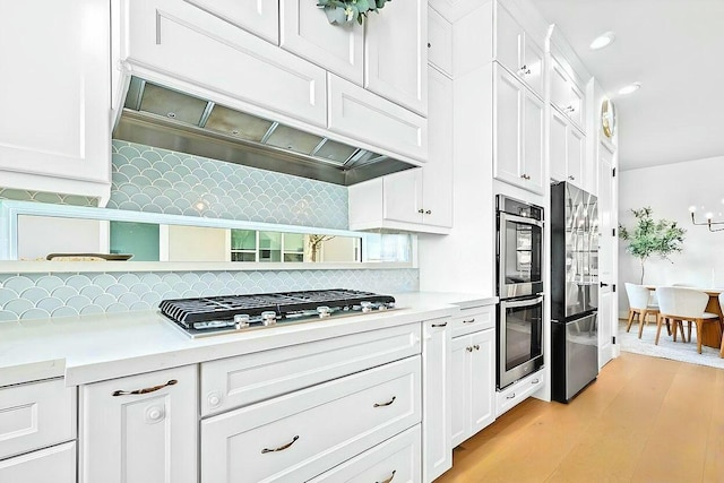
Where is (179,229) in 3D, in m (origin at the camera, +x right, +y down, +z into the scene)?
(-0.81, -0.06, 1.61)

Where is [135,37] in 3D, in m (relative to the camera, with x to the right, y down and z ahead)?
(-0.65, -0.59, 1.05)

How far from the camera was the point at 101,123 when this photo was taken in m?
1.13

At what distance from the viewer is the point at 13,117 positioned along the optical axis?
992 mm

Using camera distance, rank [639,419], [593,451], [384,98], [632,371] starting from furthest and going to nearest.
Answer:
[632,371]
[639,419]
[593,451]
[384,98]

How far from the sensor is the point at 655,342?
5059 millimetres

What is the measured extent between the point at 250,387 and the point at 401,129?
1.35 meters

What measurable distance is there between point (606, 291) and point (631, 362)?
87cm

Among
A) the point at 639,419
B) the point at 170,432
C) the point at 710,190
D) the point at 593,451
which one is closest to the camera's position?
the point at 170,432

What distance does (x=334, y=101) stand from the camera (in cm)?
156

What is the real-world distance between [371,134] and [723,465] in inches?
107

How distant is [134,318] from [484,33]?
261 centimetres

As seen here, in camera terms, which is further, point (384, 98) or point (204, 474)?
point (384, 98)

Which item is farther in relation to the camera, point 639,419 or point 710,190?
point 710,190

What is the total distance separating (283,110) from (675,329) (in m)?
6.37

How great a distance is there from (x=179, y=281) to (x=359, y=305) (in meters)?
0.80

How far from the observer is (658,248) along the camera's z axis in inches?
260

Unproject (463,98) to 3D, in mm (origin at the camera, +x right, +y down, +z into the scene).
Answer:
(711, -1001, 2551)

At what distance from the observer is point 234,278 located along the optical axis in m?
1.77

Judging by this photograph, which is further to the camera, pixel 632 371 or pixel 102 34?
pixel 632 371

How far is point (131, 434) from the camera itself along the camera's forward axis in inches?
35.7

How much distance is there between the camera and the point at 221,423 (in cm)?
105

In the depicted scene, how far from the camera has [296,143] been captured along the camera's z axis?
5.73ft
